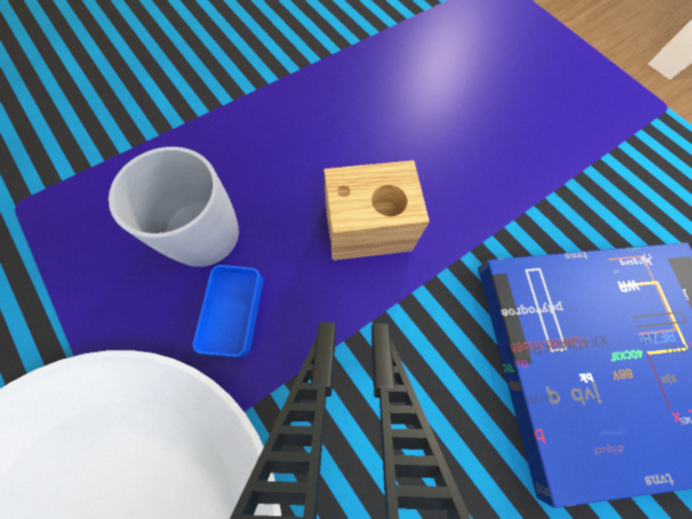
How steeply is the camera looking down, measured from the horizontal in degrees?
70

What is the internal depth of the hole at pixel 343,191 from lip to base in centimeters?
0.4

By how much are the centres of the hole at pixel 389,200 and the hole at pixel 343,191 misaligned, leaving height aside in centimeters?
3.4

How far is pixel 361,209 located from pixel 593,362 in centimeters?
19.8

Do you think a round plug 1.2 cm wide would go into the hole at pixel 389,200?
Yes

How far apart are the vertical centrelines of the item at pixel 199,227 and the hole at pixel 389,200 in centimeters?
15.1

